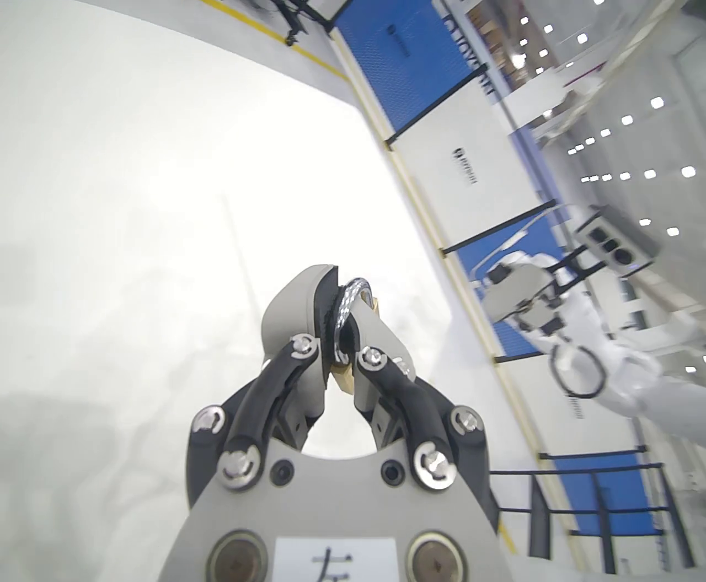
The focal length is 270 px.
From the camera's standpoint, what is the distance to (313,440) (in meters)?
0.256

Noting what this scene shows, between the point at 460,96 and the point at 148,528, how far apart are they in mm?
3421

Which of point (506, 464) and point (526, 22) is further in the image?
point (526, 22)

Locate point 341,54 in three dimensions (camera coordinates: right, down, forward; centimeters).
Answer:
(-2.4, -274.6, 292.5)

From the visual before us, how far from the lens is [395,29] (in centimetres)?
256.6

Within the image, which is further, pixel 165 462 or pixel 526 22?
pixel 526 22

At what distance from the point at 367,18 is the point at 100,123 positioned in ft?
12.340

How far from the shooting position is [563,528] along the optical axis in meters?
3.032

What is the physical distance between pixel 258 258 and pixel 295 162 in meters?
0.178

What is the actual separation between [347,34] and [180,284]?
12.755 ft

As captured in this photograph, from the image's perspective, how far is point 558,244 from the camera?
8.494 ft

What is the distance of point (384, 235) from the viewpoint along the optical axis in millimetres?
516

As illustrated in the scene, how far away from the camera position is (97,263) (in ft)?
0.541

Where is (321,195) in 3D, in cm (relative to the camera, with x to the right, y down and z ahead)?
(-3.2, -14.1, 38.8)

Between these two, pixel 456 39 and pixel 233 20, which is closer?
pixel 233 20

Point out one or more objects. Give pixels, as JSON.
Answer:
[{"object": "shackle", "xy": [354, 289]}]

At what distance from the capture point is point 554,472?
1.661 metres

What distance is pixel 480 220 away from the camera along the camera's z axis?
290.0 cm
